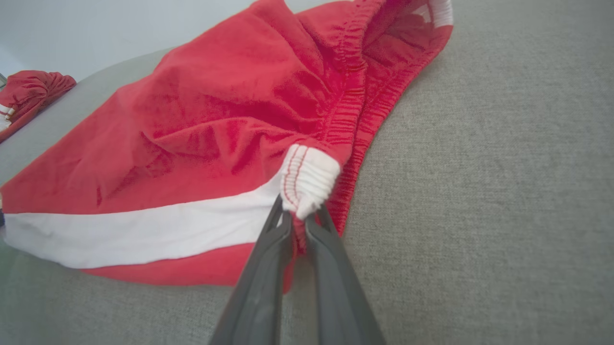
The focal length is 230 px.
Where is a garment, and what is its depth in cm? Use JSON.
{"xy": [230, 115], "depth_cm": 13.8}
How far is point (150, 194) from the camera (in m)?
0.155
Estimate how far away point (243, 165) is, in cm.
13.9
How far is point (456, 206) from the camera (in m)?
0.109
